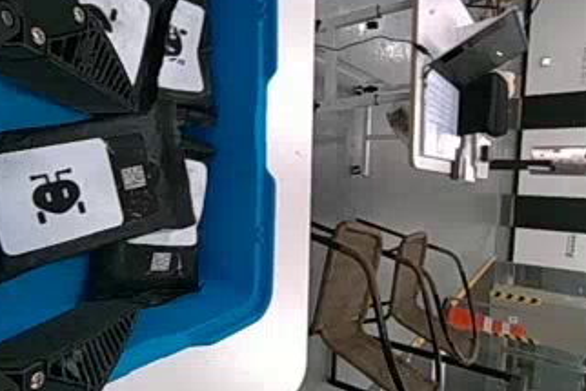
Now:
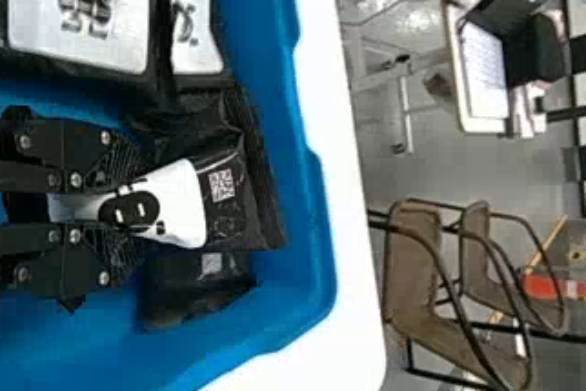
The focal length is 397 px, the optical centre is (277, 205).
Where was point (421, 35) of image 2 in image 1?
[393, 67]
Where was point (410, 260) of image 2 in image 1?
[346, 278]
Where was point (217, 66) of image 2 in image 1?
[199, 87]
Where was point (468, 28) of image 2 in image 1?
[432, 75]
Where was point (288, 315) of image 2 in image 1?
[224, 314]
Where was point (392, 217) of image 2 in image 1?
[337, 234]
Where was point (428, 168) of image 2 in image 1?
[379, 193]
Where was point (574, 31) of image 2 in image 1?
[528, 90]
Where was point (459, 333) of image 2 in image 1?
[380, 351]
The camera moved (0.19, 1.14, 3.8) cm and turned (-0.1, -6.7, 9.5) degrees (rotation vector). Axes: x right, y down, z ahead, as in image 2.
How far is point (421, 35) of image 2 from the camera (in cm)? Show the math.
In image 1: (393, 67)
Lens distortion: small
With the camera's turn undone = (393, 67) rotated by (0.1, 6.7, -9.5) degrees = (419, 39)
Parallax in y = 39 − 35 = 4 px, too small to triangulate
Depth by eye ≈ 266.1 cm
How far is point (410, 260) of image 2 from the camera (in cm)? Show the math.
In image 1: (346, 278)
Lens distortion: small
With the camera's turn undone = (346, 278) rotated by (0.1, 6.7, -9.5) degrees = (406, 263)
Parallax in x = 406 − 410 = -4 px, too small to triangulate
Depth by eye ≈ 133.2 cm
